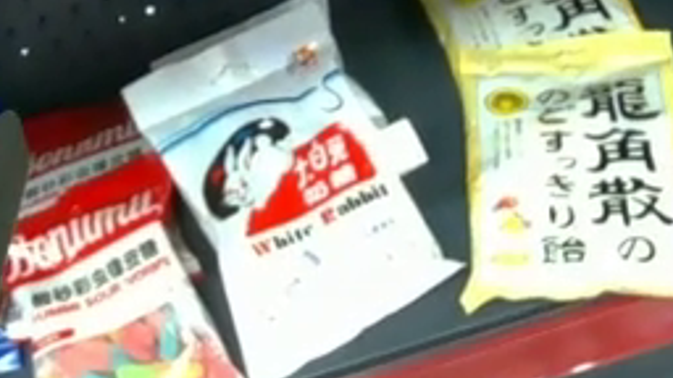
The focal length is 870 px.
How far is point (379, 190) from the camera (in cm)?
50.8
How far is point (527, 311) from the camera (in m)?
0.476
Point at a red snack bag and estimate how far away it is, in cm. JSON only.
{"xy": [135, 376], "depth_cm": 49.6}
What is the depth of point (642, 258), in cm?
46.1
